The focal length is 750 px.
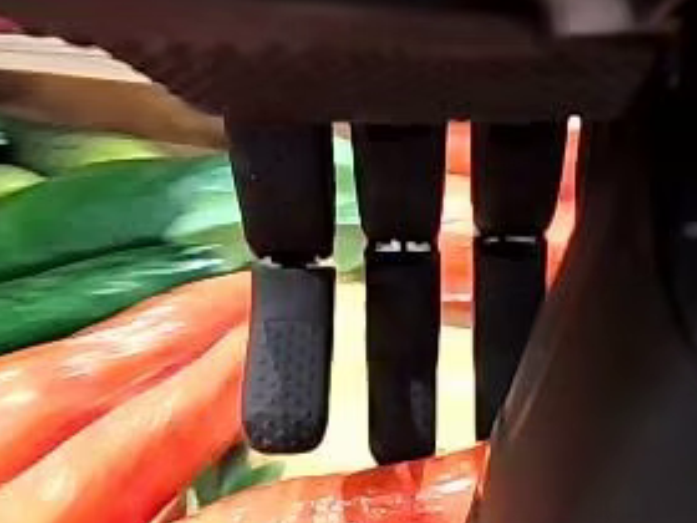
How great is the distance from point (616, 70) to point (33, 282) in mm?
254

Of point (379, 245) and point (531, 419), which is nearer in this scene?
point (531, 419)

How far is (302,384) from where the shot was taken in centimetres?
13.9

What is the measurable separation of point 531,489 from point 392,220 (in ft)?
0.291

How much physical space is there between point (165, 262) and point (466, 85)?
0.216 m

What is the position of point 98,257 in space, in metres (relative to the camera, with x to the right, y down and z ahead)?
(-0.087, 0.000, 0.287)

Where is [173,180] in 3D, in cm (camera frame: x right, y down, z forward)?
(-6.2, -2.8, 29.3)

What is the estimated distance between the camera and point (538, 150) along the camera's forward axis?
13.2 cm

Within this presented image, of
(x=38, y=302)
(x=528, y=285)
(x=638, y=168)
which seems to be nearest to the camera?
(x=638, y=168)

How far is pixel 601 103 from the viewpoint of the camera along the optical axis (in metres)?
0.068

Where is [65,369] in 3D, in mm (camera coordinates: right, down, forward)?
(-73, 29, 210)

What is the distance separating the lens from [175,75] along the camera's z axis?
0.244 feet

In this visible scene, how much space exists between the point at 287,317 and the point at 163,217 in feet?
0.511

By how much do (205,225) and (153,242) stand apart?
20 millimetres

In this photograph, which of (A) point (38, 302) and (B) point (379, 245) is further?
(A) point (38, 302)

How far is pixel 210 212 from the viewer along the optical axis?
0.280m

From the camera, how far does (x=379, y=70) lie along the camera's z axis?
6.9 centimetres

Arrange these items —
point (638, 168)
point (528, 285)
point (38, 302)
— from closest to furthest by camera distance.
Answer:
point (638, 168) < point (528, 285) < point (38, 302)

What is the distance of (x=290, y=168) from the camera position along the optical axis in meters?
0.131

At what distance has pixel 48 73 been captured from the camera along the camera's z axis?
37.5 centimetres

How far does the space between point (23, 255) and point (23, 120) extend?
0.106m

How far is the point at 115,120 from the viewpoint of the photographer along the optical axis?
35.9 centimetres

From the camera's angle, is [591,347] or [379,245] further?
[379,245]
